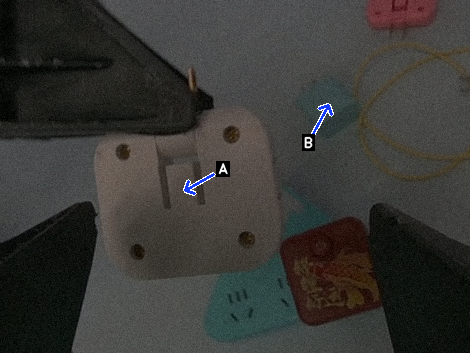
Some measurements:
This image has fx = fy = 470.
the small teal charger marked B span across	42mm
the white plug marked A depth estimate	162mm
